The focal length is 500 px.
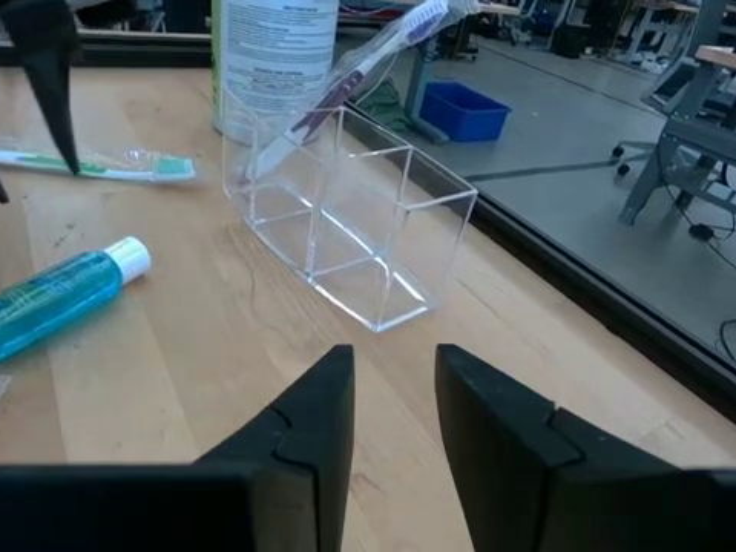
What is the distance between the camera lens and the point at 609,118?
4.206m

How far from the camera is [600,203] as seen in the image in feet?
8.954

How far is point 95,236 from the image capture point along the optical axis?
30.3 centimetres

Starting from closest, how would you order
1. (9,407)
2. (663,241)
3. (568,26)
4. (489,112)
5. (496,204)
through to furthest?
(9,407), (496,204), (663,241), (489,112), (568,26)

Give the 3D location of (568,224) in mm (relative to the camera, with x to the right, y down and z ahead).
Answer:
(963, -248, 2445)

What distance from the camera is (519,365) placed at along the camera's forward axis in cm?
27.7

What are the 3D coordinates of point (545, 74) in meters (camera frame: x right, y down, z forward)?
(1.818, -2.077, 5.201)

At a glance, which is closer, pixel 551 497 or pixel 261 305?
pixel 551 497

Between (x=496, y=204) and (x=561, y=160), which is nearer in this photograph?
(x=496, y=204)

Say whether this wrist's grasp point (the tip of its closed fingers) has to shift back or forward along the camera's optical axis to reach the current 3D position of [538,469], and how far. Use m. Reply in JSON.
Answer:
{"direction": "back", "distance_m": 0.048}

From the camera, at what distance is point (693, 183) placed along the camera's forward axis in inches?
99.13

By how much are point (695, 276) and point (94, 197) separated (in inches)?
98.00

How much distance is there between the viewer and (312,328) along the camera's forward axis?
27.1cm

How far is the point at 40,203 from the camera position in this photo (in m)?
0.323

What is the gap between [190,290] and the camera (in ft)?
0.916

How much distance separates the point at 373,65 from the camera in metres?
0.284

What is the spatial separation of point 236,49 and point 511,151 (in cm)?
303.9

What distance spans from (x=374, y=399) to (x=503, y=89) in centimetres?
470.7

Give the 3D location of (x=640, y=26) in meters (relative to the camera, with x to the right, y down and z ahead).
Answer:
(2.966, -2.721, 5.540)

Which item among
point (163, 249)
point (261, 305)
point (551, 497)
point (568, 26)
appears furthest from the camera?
point (568, 26)

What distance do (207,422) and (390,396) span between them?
0.282ft

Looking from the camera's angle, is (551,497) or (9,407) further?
(9,407)

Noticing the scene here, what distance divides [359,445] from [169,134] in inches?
13.95

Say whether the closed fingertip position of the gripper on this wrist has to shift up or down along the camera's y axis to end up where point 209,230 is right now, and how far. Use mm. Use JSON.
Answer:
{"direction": "up", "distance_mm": 50}

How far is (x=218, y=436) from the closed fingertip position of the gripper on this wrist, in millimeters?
128

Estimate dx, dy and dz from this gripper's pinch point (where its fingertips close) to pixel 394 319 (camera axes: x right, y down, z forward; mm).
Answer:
(10, 6, 182)

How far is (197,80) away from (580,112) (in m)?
4.326
